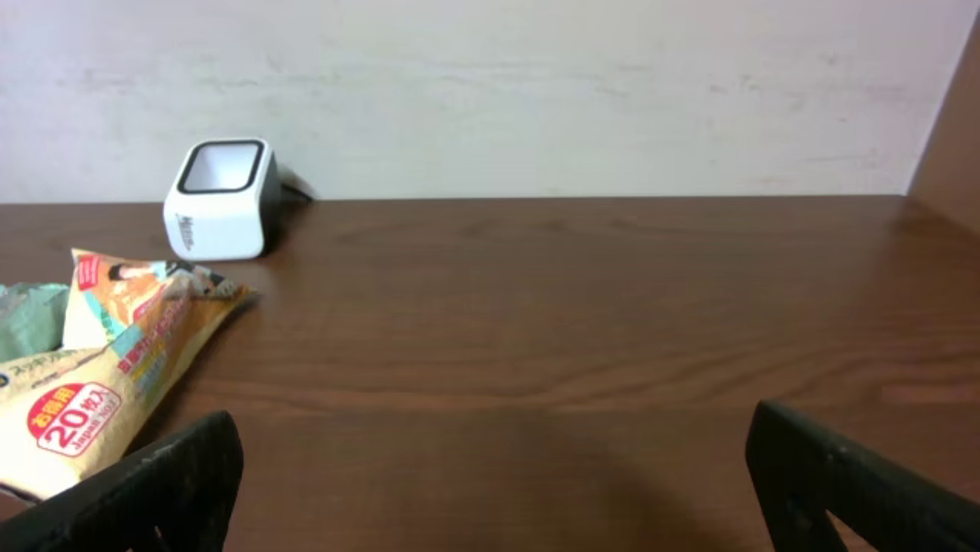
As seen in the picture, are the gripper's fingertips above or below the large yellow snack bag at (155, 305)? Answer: below
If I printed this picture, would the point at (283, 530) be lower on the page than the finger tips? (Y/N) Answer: Y
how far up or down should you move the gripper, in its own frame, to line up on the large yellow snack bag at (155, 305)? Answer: down 8.4 cm
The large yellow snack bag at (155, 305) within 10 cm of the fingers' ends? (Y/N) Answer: N
